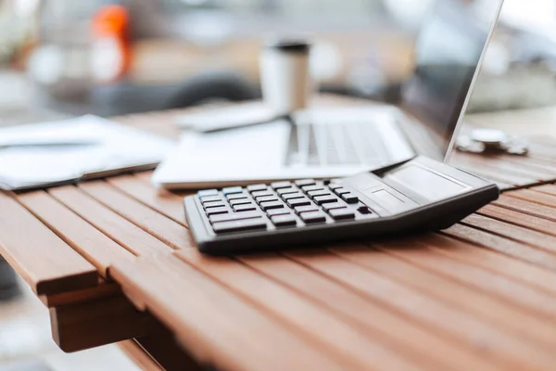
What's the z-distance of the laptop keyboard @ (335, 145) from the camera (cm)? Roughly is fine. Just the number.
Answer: 86
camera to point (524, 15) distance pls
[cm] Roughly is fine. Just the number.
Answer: 121
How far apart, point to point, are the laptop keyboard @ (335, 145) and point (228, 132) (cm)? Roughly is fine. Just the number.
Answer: 13
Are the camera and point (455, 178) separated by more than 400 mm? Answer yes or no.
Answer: yes
